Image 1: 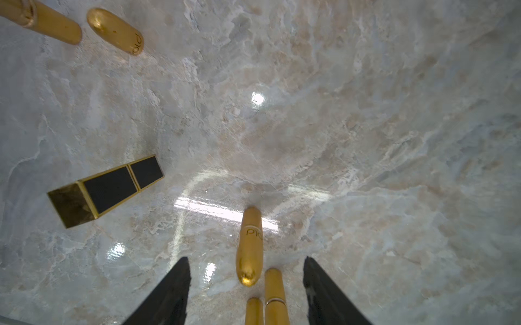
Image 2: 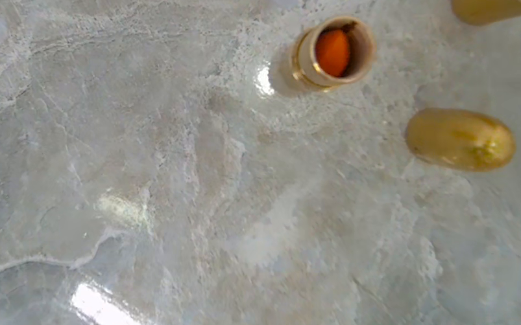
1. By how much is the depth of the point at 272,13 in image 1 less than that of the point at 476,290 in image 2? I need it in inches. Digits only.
1.7
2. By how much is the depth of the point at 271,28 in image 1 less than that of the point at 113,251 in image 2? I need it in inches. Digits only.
1.1
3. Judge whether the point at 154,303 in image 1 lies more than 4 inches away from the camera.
nope
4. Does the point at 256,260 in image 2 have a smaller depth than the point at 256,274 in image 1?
nope
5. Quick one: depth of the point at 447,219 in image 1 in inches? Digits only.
6.6
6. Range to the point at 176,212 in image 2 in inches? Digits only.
6.9
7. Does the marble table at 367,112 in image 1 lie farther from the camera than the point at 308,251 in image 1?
nope
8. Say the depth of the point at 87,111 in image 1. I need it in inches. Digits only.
6.6
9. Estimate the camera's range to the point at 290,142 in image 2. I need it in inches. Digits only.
6.9
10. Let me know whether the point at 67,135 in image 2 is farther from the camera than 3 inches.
yep
